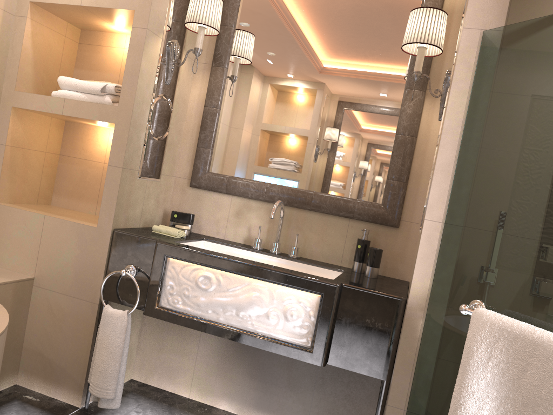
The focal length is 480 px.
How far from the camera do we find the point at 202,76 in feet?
8.63

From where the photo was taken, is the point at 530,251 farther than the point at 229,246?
Yes

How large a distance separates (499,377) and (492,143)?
306cm

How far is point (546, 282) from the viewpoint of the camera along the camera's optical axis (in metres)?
3.57

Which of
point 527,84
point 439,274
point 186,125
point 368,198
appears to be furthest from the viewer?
point 527,84

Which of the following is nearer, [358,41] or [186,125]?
[358,41]

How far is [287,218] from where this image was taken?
2.48 metres

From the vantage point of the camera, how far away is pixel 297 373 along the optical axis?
7.77 ft

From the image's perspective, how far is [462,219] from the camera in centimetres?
356

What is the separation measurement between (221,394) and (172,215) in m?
0.97

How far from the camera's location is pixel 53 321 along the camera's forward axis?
2.28m

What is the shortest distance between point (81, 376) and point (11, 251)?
707 mm

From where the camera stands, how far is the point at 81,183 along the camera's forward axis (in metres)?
2.70

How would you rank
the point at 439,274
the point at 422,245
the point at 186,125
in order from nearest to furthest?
1. the point at 422,245
2. the point at 186,125
3. the point at 439,274

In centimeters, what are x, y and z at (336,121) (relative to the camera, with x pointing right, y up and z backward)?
(30, 43, -240)

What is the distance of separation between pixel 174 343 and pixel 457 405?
1658 millimetres

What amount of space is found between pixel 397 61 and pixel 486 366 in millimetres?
1549

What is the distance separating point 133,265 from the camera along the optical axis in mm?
2167

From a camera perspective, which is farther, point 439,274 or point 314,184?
point 439,274

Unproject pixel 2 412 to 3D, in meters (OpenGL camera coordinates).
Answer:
(-1.19, -0.89, -2.07)

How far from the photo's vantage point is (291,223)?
2472 millimetres

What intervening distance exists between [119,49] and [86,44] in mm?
224

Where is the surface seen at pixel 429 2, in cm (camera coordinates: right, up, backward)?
(72, 97, -226)
